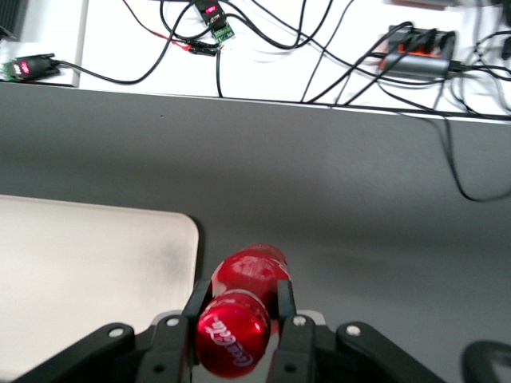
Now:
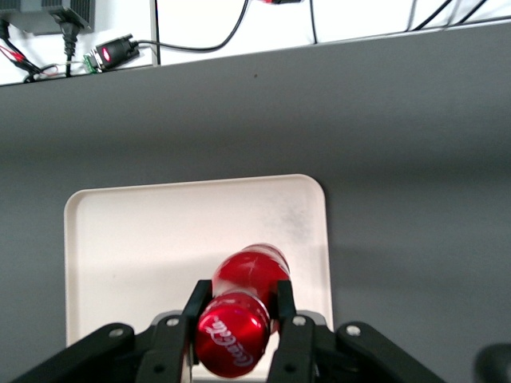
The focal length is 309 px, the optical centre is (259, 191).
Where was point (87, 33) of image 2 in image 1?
[12, 41]
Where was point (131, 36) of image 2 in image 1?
[53, 55]
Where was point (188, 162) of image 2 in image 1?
[86, 184]
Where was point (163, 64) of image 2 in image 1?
[81, 87]
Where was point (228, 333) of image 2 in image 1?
moved
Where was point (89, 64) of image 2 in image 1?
[9, 72]
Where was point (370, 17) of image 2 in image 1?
[271, 84]
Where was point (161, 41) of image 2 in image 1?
[82, 66]
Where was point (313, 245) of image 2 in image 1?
[183, 278]
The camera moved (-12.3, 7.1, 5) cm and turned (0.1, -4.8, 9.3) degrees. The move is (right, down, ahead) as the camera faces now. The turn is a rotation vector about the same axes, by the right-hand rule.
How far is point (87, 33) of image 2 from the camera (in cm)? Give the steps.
Match in image 1: (12, 41)
Lens distortion: small
Without the rotation = (12, 41) rotated by (-0.1, 4.8, -9.3) degrees = (33, 88)
Parallax in y = 88 - 33 = 55 px
Pixels from centre = 88 - 191 = -103 px
Depth = (focal length × move down - pixels from centre × move ahead) / parallax = (309 × 7.1 - (-103) × 5) / 55 = (2193.9 - (-515)) / 55 = 2708.9 / 55 = 49.3 cm
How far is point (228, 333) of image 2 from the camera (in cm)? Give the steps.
Match in image 1: it moved, so can't triangulate
Depth ≈ 11.1 cm
